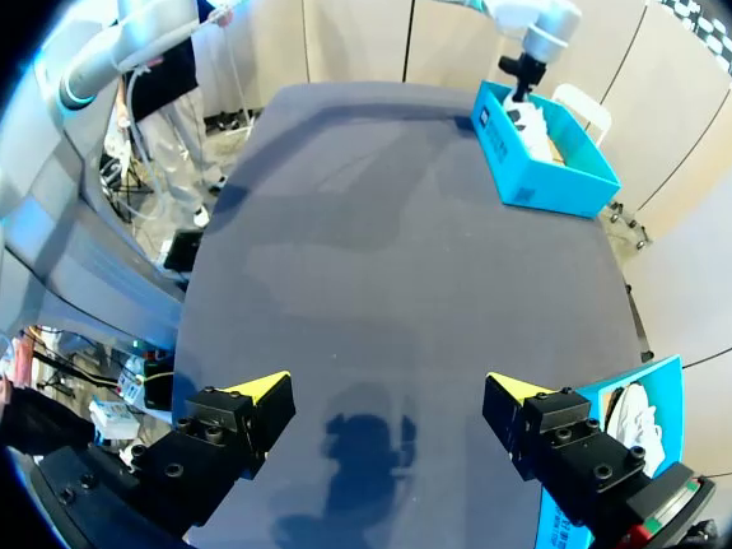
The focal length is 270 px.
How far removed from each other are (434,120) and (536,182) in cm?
36.9

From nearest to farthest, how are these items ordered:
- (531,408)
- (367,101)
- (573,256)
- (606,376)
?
(531,408), (606,376), (573,256), (367,101)

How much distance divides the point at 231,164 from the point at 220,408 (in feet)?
6.82

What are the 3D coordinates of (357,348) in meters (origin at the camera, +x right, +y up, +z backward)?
(-0.015, -0.112, -0.397)

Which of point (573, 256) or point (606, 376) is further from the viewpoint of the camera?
point (573, 256)

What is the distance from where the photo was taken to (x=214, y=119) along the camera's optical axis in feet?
6.32

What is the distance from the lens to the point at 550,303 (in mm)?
419

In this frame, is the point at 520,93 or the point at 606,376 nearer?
the point at 606,376

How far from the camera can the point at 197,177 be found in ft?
4.35

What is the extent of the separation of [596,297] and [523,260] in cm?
20.6

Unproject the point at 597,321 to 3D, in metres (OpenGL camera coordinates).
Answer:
(0.479, -0.097, -0.397)

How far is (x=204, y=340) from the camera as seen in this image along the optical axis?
401mm

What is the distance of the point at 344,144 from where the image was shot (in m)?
0.60

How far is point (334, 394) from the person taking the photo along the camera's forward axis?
1.205 ft

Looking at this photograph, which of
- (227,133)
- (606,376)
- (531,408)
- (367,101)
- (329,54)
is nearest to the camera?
(531,408)

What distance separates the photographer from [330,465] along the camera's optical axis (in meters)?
0.32

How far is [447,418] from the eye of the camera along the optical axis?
34.6cm

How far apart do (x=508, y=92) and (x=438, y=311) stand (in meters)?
0.68

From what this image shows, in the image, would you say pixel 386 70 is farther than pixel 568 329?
Yes

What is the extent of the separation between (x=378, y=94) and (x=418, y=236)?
57.5 centimetres

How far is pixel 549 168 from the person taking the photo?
40.3 cm

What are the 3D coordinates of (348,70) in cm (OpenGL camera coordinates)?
(-16.8, 149.1, -155.1)

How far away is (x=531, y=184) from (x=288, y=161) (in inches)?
21.51
